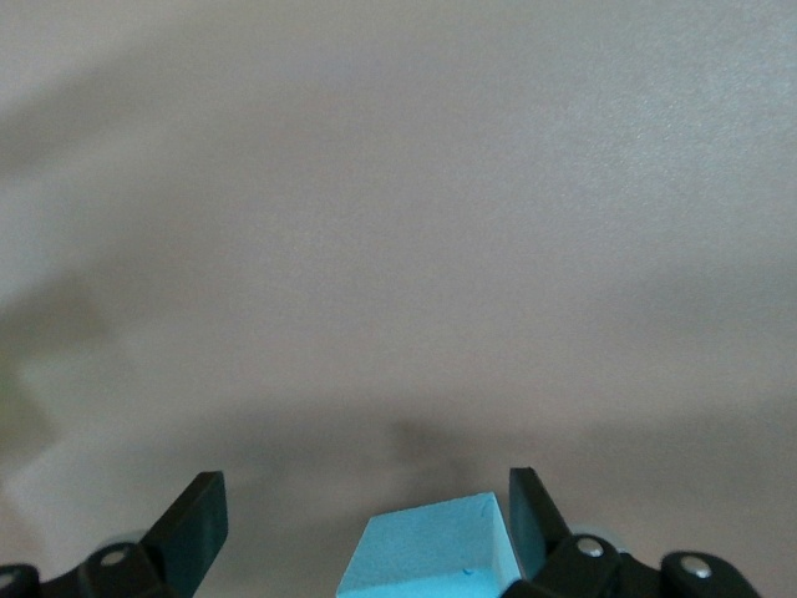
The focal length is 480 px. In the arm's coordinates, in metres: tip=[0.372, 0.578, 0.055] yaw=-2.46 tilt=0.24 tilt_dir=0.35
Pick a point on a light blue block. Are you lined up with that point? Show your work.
Light blue block: at (446, 548)
Going straight down, the gripper lands at: (404, 427)
Offset right in the image ~ 0.025 m
Offset up in the image ~ -0.029 m
Image right, in the arm's axes = (cos(yaw), sin(yaw)) = (cos(-2.46), sin(-2.46)) = (-0.777, -0.630)
Image up, in the arm's axes = (-sin(yaw), cos(yaw)) = (0.630, -0.777)
Move = offset right * image right + offset up * image up = 0.025 * (-0.777, -0.630) + (-0.029) * (0.630, -0.777) = (-0.038, 0.007) m
Target = tip + move = (0.372, 0.578) + (-0.038, 0.007) = (0.334, 0.585) m
Length of the move = sqrt((-0.038)**2 + 0.007**2) = 0.039 m
Lined up (within 0.02 m)? 0.039 >= 0.02, so no
